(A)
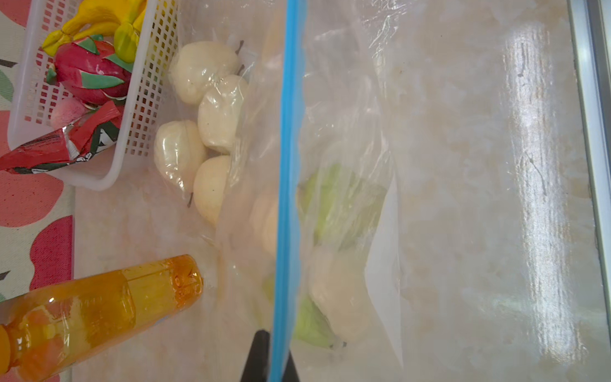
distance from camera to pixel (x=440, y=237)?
approx. 29.9 centimetres
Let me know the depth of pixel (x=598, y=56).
approx. 27.1 centimetres
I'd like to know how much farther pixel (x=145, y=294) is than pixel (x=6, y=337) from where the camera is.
approx. 9.6 centimetres
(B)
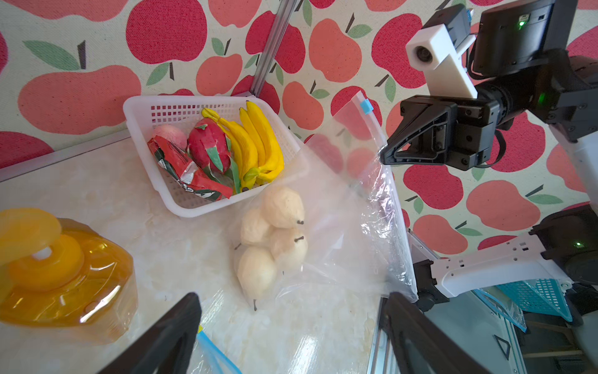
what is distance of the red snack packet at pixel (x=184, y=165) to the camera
approx. 35.0 centimetres
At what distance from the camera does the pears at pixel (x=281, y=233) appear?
approx. 34.7 centimetres
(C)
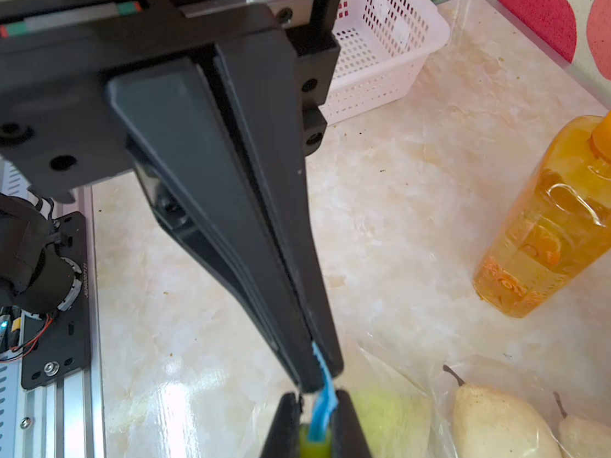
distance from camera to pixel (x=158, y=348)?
approx. 41.9 centimetres
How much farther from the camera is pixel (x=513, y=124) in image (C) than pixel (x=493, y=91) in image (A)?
20.9 centimetres
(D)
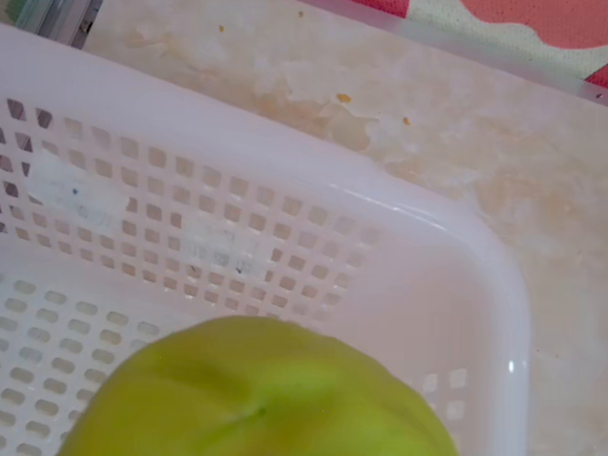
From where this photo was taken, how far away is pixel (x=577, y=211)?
approx. 33.4 centimetres
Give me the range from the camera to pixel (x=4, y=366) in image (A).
approx. 19.0 centimetres
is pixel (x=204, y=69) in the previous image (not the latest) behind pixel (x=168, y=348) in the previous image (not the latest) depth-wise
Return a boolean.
false
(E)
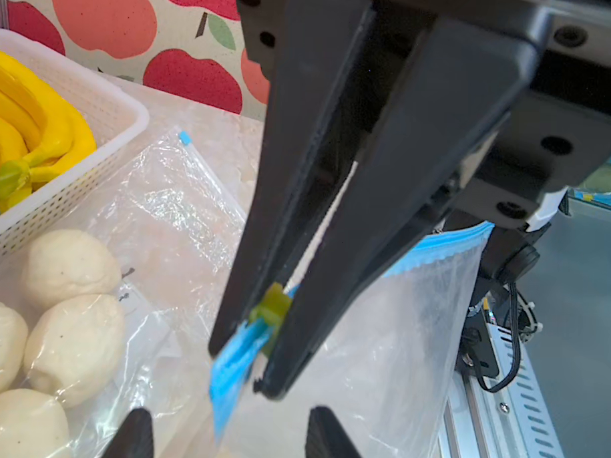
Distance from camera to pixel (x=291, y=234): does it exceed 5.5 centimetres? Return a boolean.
true
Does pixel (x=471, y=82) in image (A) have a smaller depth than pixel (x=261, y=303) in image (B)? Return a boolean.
true
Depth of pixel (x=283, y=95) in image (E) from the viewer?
approx. 9.3 centimetres
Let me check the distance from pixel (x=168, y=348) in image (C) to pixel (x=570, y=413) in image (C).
approx. 40.2 centimetres
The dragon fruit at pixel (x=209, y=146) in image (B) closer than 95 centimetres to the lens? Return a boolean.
true
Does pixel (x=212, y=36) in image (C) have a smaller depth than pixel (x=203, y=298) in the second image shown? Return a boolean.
true
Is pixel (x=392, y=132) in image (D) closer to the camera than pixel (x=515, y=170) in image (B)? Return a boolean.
true
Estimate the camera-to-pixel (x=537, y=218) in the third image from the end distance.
approx. 26.7 centimetres
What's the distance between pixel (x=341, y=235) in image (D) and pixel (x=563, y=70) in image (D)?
approx. 31.6 centimetres
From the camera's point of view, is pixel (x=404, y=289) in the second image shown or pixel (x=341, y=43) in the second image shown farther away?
pixel (x=341, y=43) in the second image shown
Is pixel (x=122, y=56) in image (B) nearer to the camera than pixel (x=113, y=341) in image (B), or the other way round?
pixel (x=113, y=341) in image (B)
